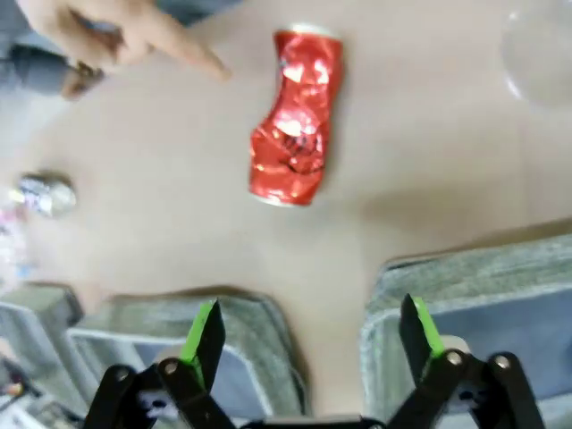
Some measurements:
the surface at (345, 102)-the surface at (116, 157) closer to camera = surface at (345, 102)
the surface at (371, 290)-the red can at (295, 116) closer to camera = red can at (295, 116)
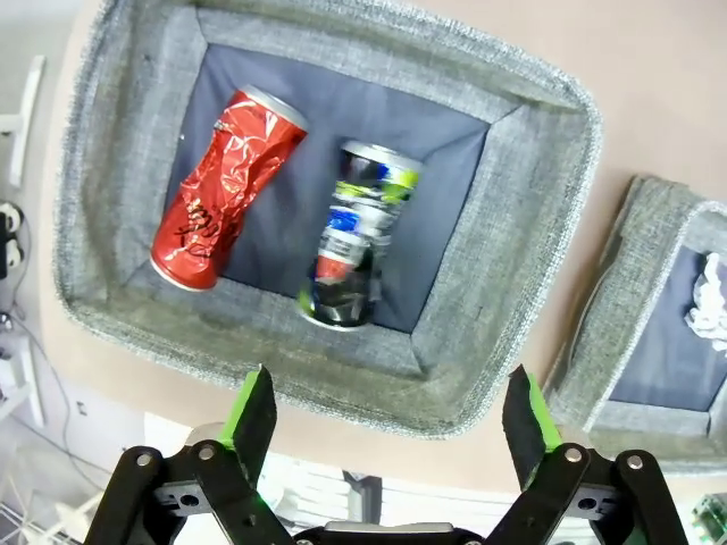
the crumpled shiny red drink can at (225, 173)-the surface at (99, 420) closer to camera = crumpled shiny red drink can at (225, 173)
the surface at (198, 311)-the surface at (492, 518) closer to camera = surface at (198, 311)
